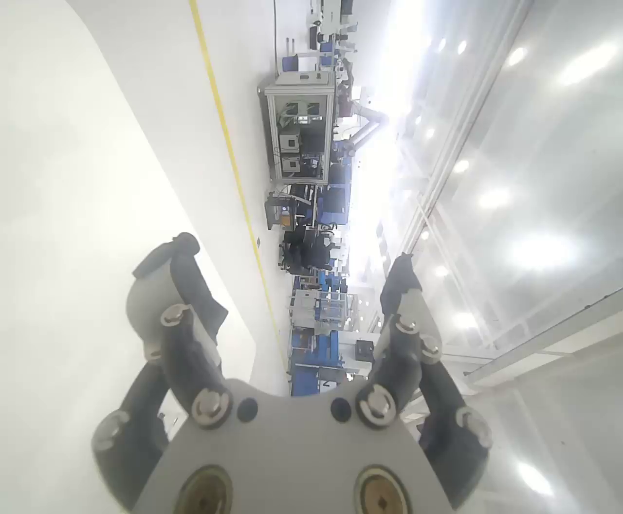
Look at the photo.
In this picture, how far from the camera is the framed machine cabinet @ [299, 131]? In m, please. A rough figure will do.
~3.0 m

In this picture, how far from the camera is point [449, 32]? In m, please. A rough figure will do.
~5.6 m

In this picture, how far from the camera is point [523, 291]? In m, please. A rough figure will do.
~4.8 m

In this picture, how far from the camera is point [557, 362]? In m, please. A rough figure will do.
~4.4 m

